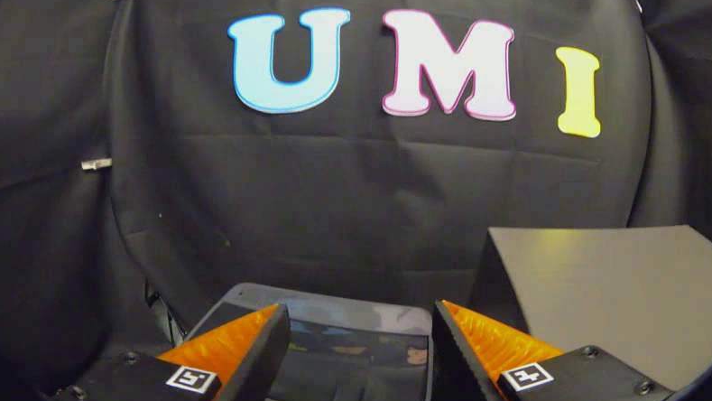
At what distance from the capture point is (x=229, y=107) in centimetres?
70.2

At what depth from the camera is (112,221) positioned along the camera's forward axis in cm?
75.3

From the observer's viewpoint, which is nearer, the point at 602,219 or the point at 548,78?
the point at 548,78

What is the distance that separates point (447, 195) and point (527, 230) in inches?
16.97

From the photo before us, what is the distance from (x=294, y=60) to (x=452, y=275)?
2.644 feet

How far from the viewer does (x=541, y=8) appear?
1.742 ft

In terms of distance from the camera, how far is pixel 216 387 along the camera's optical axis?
6.6 cm

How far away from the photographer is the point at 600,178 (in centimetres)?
65.4

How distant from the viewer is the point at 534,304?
19.3 centimetres

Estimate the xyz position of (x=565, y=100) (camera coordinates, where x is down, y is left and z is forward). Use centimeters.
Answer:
(-30.8, -57.6, 61.7)

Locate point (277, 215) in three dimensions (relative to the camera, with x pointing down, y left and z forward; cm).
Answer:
(4.8, 21.7, 79.5)

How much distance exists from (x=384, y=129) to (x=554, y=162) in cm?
48.3

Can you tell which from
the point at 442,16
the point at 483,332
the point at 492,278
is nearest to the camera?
the point at 483,332

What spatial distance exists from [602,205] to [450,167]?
1.750 ft

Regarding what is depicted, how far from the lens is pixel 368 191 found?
75.6cm

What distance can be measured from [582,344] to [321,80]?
740 millimetres

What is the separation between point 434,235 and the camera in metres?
0.779

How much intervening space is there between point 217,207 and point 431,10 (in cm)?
85.2

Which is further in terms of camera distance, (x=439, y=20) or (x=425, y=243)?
(x=425, y=243)

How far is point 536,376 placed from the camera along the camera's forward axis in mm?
62

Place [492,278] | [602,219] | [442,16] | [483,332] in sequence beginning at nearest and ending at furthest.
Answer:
[483,332] → [492,278] → [442,16] → [602,219]

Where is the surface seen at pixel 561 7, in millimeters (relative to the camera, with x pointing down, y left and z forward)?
(-643, -605, 513)

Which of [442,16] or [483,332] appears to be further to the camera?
[442,16]
